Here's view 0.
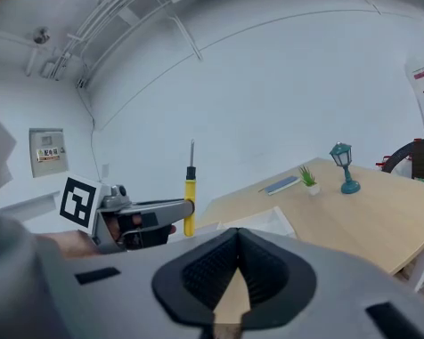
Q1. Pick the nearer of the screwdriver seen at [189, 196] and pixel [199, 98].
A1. the screwdriver seen at [189, 196]

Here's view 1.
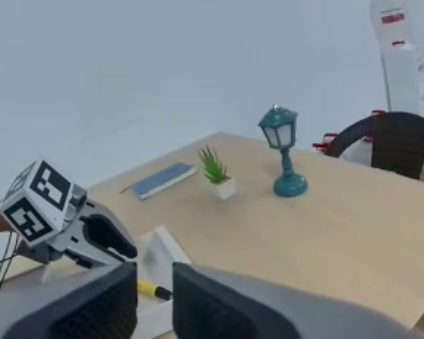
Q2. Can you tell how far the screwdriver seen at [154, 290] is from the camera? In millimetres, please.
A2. 314 mm

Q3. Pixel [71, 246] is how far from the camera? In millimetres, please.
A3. 236 mm

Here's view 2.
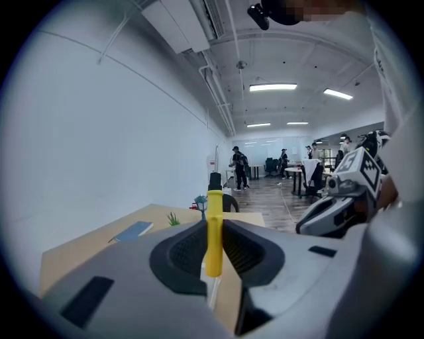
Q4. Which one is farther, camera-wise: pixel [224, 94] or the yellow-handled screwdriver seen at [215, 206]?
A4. pixel [224, 94]

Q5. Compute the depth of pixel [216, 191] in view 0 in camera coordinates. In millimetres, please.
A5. 1215 mm

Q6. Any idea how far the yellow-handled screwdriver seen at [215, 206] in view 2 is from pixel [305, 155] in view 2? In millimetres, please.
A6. 6330 mm

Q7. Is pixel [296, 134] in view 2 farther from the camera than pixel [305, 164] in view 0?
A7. yes

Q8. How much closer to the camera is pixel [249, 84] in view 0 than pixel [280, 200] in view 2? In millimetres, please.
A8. 1224 mm

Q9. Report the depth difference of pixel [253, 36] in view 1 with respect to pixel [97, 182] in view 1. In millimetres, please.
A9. 202 mm

